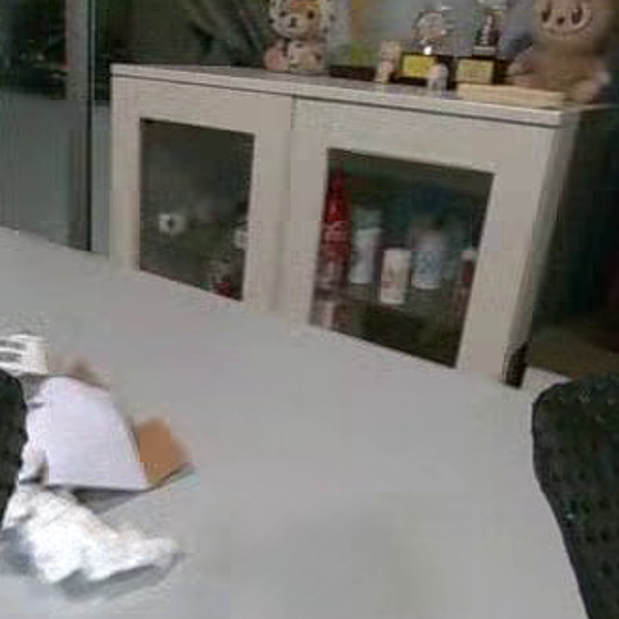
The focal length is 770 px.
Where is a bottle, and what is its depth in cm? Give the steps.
Pixel: (336, 223)
Edge pixels: (330, 290), (343, 180)
Apparent size = sqrt((343 - 330)^2 + (290 - 180)^2) = 111 px
Actual size ≈ 16.9 cm
Distance from the camera = focal length * actual size / apparent size = 770 * 16.9 / 111 = 117.2 cm
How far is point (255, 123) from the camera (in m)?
1.143
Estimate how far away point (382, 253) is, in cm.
117.7
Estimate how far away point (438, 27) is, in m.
1.265
